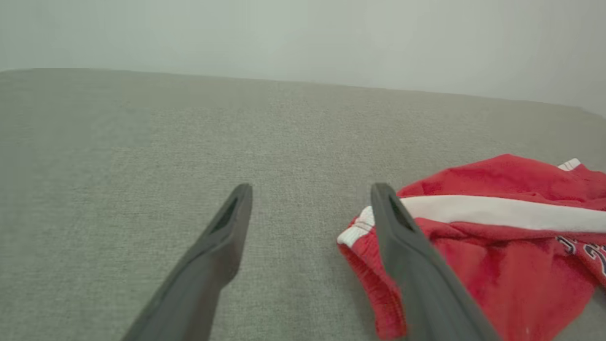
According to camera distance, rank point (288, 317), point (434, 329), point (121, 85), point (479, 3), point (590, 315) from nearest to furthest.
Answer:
point (434, 329) → point (288, 317) → point (590, 315) → point (121, 85) → point (479, 3)

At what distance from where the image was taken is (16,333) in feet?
0.497

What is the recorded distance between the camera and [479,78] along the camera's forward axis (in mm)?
628

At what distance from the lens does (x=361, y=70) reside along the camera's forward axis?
585 millimetres

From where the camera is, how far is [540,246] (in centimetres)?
19.6

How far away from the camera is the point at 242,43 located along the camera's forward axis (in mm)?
524

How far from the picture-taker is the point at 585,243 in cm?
21.5

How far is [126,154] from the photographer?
251 mm

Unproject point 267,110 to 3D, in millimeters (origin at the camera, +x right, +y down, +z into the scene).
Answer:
(-39, -66, 332)

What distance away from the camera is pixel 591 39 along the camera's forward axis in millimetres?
598

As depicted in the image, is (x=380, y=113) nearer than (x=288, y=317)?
No

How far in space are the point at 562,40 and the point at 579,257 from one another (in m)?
0.608

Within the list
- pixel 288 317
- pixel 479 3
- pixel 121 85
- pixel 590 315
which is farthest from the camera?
pixel 479 3

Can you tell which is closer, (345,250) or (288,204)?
(345,250)

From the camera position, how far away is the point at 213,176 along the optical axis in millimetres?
245

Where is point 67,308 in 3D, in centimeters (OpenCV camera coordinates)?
(-12.9, 7.6, 16.3)

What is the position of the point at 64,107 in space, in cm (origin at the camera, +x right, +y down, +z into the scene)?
(-24.0, -6.4, 29.7)

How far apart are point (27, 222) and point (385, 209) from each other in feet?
0.763

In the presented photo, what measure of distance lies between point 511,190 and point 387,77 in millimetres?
396

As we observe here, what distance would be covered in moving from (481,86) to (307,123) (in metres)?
0.520

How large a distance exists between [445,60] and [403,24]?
127 millimetres

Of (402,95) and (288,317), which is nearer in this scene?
(288,317)

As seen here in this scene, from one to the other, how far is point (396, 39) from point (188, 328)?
59.9cm
